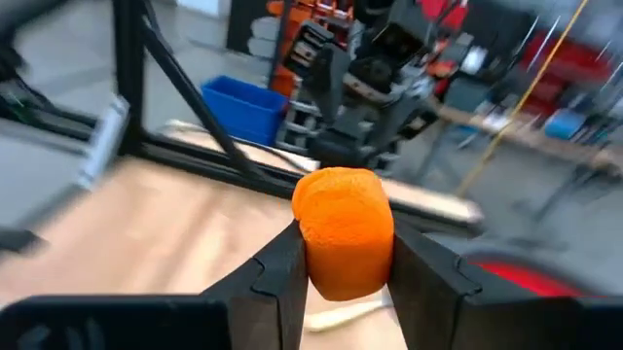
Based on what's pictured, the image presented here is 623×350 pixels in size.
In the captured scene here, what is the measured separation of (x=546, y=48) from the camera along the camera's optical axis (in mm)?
4080

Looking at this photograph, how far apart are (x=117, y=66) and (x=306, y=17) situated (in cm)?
202.8

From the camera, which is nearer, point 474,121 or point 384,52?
point 384,52

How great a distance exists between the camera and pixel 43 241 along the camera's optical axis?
1.237ft

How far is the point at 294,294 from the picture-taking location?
0.072 m

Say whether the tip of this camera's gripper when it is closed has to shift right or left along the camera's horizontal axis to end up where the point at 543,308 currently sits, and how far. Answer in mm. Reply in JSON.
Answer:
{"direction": "right", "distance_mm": 18}

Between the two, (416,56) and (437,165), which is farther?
(437,165)

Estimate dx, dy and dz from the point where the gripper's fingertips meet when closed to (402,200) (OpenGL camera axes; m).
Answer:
(0.182, -0.033, -0.566)

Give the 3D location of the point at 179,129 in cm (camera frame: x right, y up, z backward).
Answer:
(-28.7, 10.1, -67.3)

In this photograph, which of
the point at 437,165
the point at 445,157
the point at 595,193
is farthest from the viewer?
the point at 595,193

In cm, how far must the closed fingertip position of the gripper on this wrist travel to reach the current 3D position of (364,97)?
26.7

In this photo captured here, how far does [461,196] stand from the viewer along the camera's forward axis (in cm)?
277.9

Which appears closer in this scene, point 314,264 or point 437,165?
point 314,264

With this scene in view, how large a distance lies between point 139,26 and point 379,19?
34.8cm

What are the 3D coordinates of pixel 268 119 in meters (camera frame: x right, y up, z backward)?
(-0.303, 0.390, -2.123)

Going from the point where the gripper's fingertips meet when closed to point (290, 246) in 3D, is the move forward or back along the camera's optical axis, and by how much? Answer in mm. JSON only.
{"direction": "back", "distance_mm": 29}

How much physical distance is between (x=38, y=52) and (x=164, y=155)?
344.7 centimetres

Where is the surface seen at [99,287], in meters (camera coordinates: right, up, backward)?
(-0.240, -0.125, -0.349)

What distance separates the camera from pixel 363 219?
0.286 ft

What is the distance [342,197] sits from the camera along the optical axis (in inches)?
3.52

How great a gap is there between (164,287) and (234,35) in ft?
14.656

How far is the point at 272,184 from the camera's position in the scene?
22.60 inches

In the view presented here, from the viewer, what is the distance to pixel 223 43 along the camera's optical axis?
4.546 metres

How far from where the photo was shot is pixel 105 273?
1.198 feet

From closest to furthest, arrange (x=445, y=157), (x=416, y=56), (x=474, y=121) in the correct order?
(x=416, y=56)
(x=474, y=121)
(x=445, y=157)

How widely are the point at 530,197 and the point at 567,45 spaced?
234.2cm

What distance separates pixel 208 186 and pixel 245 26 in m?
4.155
